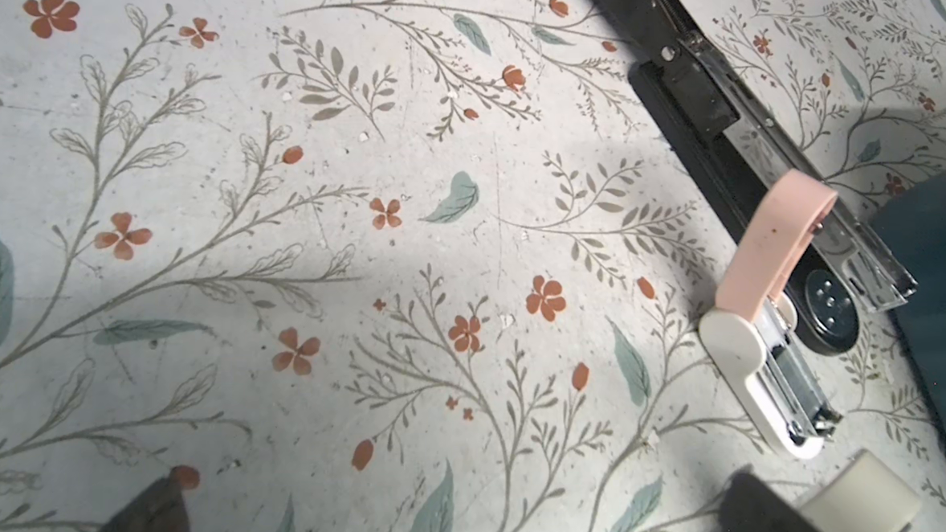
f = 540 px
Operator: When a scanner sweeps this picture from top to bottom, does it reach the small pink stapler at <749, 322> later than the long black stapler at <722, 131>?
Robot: Yes
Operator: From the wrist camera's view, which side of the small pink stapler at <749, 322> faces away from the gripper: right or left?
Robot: Right
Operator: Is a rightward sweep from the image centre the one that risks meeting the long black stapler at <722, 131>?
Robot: Yes
